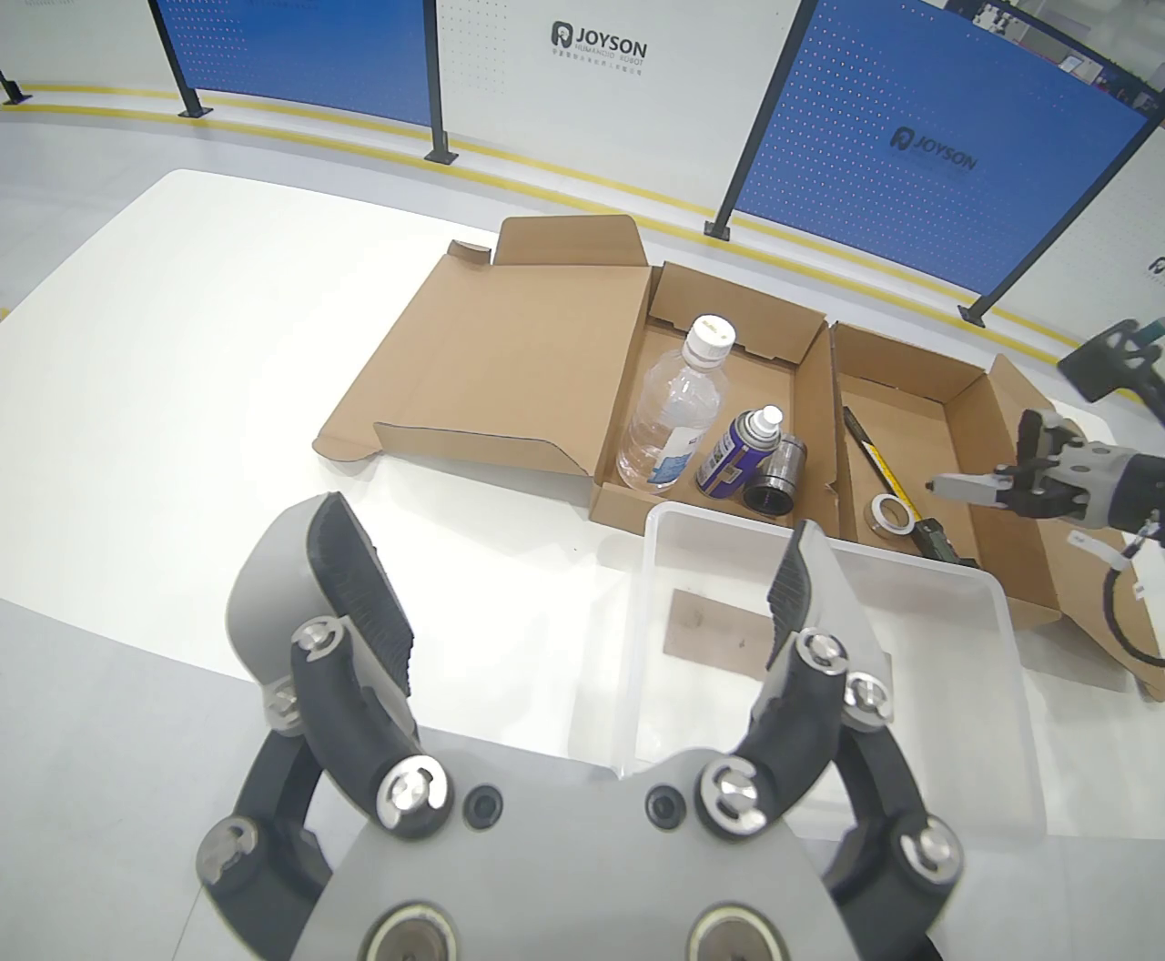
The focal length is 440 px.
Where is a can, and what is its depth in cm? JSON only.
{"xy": [737, 454], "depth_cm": 38.0}
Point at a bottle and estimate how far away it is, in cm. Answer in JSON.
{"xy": [673, 410], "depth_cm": 32.9}
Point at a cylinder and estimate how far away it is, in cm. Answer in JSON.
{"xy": [776, 471], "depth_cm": 41.3}
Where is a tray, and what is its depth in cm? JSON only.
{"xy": [1011, 656], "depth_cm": 30.7}
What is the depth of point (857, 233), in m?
2.077
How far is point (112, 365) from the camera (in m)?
0.426
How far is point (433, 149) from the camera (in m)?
2.201
